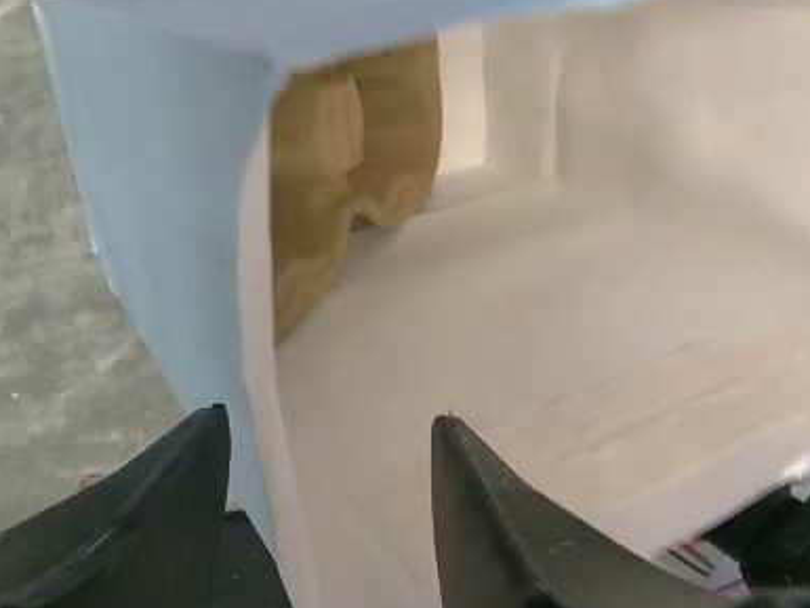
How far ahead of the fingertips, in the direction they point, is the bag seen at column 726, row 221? Roughly 14.4 centimetres
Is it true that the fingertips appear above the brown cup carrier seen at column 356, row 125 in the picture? No
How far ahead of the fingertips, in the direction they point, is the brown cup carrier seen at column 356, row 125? Roughly 17.7 centimetres
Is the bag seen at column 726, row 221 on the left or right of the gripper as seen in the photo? Right
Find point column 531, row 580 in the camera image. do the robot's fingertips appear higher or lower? Higher
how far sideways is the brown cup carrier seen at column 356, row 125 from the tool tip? 0.2 centimetres to the right
